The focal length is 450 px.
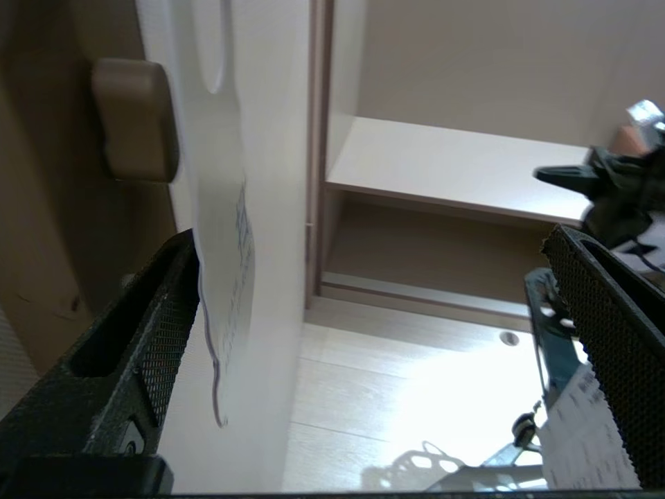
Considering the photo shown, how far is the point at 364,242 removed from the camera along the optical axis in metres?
1.53

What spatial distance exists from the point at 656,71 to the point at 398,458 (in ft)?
4.06

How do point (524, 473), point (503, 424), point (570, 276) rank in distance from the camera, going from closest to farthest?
point (570, 276)
point (524, 473)
point (503, 424)

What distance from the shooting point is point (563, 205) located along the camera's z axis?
3.742 feet

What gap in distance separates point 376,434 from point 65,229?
1.07 meters

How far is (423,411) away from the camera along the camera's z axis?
1117mm

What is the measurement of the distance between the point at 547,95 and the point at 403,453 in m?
1.09

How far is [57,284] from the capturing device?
0.12 meters

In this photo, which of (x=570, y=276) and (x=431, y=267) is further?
(x=431, y=267)

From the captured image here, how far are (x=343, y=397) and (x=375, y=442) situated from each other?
139mm

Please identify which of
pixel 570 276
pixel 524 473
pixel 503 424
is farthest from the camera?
pixel 503 424

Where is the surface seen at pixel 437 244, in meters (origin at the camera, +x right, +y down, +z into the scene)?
(0.365, -0.014, 1.542)

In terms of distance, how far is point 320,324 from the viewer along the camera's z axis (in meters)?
1.32

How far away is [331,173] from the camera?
123.9 cm

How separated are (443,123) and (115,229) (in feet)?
4.86

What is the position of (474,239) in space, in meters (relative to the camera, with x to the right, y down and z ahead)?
(0.508, -0.034, 1.581)

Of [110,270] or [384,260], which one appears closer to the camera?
[110,270]

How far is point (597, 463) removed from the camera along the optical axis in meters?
0.42

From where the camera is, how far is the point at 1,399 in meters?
0.12

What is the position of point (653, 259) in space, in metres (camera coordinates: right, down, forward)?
(0.407, 0.013, 0.554)

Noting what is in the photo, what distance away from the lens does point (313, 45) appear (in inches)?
38.20

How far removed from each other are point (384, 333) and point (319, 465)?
1.416 feet

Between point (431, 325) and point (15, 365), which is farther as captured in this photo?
point (431, 325)
